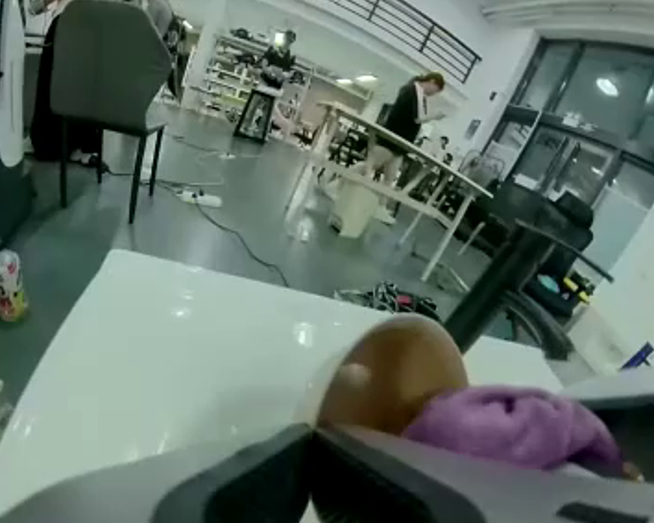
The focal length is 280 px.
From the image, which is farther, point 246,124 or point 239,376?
point 246,124

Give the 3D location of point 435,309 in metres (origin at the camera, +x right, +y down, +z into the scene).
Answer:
(0.616, 0.266, 1.523)

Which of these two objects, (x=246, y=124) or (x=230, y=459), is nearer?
(x=230, y=459)

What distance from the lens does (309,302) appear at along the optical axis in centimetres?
27.6

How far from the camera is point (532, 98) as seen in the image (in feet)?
13.46

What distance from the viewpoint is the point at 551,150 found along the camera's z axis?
379.5 cm

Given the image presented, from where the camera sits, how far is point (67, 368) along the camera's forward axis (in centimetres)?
12.1

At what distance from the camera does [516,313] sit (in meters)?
0.22

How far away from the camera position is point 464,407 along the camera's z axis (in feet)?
0.44

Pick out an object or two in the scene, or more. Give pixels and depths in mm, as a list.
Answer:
- brown bowl (392,374): 141 mm

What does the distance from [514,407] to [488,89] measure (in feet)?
21.22

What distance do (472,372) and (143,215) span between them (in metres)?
1.37

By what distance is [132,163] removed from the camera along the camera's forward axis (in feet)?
5.01

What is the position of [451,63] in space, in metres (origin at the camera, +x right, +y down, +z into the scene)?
(2.576, -4.077, 4.934)

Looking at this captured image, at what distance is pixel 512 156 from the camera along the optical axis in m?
4.44

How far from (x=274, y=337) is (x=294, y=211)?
1.81m

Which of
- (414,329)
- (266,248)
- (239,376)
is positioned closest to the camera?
(414,329)

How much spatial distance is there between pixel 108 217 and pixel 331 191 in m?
2.01
